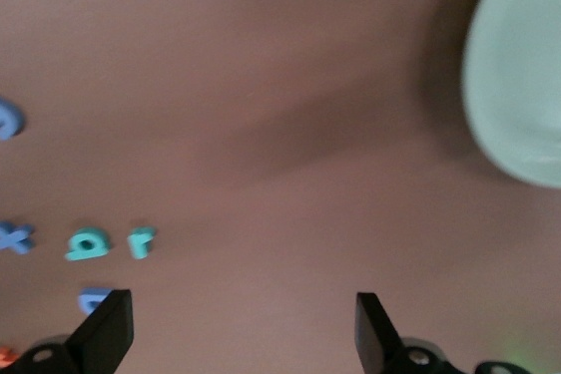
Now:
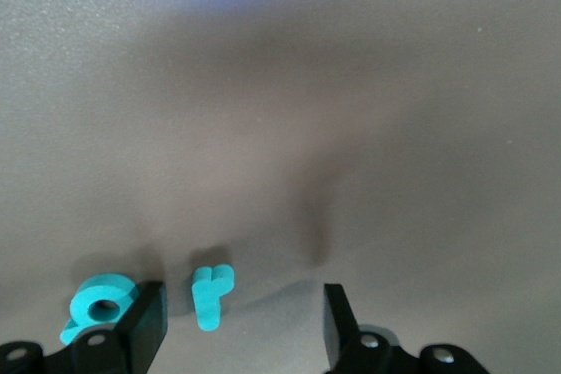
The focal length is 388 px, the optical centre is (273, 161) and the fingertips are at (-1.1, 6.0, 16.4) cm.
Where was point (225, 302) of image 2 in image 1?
[149, 244]
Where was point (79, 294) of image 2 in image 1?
[75, 236]
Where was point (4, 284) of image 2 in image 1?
[39, 228]
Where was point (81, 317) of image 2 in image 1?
[75, 247]
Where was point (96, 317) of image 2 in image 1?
[83, 247]
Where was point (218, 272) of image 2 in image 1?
[143, 230]
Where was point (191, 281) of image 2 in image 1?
[127, 235]
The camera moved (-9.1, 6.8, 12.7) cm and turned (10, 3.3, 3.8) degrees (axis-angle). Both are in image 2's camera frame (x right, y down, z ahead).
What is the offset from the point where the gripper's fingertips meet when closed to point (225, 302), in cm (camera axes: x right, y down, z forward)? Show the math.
Same point in image 1: (149, 244)
Lens distortion: small
Without the rotation = (149, 244) rotated by (-10, -3.3, -3.8) degrees = (124, 331)
Disparity in x = 124 - 225 = -101 px
Pixels from centre = 124 - 273 = -149 px
Depth = (focal length · move right - pixels from centre · move ahead) / disparity = (388 · (-9.1) - (-149) · 12.7) / (-101) = (-3530.8 - (-1892.3)) / (-101) = -1638.5 / (-101) = 16.2 cm
Right of the camera = (x - centre x) · depth / focal length = (225 - 273) · 16.2 / 388 = -2.0 cm
Down from the camera = (y - centre y) · depth / focal length = (302 - 161) · 16.2 / 388 = 5.9 cm
Offset = (right, down, depth) - fingertips = (-2.0, 5.9, 16.2) - (-1.1, 6.0, 16.4) = (-0.9, -0.1, -0.2) cm
Between the fingers? yes
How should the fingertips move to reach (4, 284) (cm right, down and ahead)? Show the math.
Same point in image 1: (39, 228)
Lens distortion: small
Without the rotation = (39, 228) rotated by (-10, -3.3, -3.8) degrees = (2, 323)
Disparity in y = 323 - 284 = 39 px
Pixels from centre = 323 - 161 = 162 px
Depth = (focal length · move down - pixels from centre · move ahead) / disparity = (388 · 6.8 - 162 · 12.7) / 39 = (2638.4 - 2057.4) / 39 = 581 / 39 = 14.9 cm
Right of the camera ≈ -10.5 cm
Down from the camera ≈ 4.8 cm
Offset = (right, down, depth) - fingertips = (-10.5, 4.8, 14.9) - (-1.1, 6.0, 16.4) = (-9.4, -1.2, -1.5) cm
Between the fingers? no
